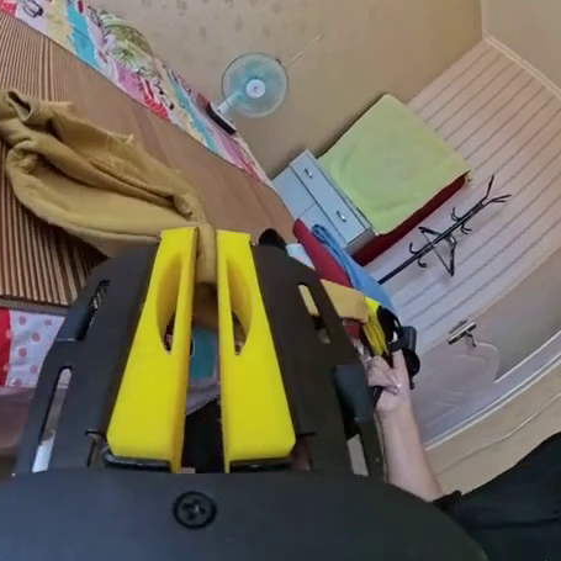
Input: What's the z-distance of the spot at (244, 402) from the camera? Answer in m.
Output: 0.073 metres
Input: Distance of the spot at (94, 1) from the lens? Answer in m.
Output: 1.210 metres
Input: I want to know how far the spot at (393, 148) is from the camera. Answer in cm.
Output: 275.6 centimetres
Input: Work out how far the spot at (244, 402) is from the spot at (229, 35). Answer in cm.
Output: 228.1 centimetres
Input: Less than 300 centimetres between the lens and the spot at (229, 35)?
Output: yes
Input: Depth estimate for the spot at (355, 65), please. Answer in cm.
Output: 241.0 centimetres
